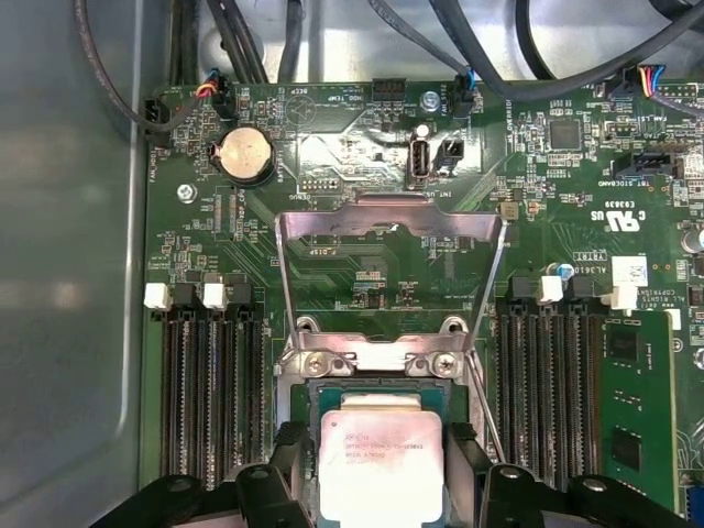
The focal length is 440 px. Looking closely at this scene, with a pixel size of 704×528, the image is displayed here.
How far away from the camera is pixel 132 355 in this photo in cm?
16.0

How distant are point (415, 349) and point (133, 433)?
0.108 meters

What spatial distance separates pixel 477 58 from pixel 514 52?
0.057 metres

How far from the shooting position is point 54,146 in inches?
4.80

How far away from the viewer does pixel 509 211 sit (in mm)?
163

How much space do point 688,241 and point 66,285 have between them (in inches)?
8.41

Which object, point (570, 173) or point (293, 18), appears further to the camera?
point (293, 18)

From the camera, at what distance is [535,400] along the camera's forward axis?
0.158 meters

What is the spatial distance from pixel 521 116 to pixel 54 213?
163 millimetres

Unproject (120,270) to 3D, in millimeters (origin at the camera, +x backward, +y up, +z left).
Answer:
(-157, 0, 83)

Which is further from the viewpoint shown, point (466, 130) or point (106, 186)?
point (466, 130)

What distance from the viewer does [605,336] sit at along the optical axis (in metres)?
0.150

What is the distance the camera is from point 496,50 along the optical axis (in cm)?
18.3

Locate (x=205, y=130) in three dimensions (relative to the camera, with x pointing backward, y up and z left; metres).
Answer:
(-0.170, 0.054, 0.057)

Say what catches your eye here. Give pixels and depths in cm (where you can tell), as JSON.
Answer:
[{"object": "green card", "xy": [638, 418], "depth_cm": 13.6}, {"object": "cpu cover", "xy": [391, 221]}]

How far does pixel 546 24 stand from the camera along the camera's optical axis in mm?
183

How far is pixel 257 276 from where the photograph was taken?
0.166m
